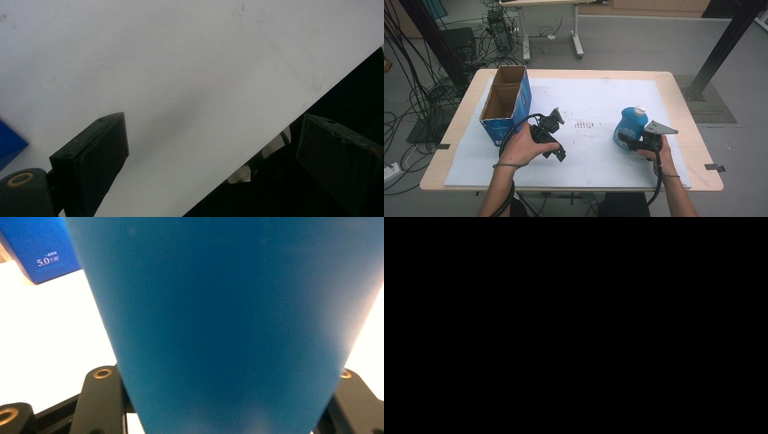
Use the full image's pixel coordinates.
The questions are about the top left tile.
camera to the box at (10, 146) distance pls
In inches, please. Tell me briefly.
Answer:
5.7 in from the camera.
Which one is more in the foreground, the spot at pixel (237, 139) or the spot at pixel (62, 90)? Tell me briefly.
Answer:
The spot at pixel (62, 90).
How far apart, point to point, are the spot at pixel (237, 139) and the box at (10, 146)? In inches, please. Tell me briefly.
Answer:
About 7.3 in.
If I drew a straight line from the spot at pixel (62, 90) to the spot at pixel (187, 130), how long would it be? In inches, please. Tell me briefly.
Answer:
The distance is about 4.3 in.
Tell me the distance from the viewpoint to the spot at pixel (219, 67). In inches, please. Tell me briefly.
Answer:
About 7.0 in.
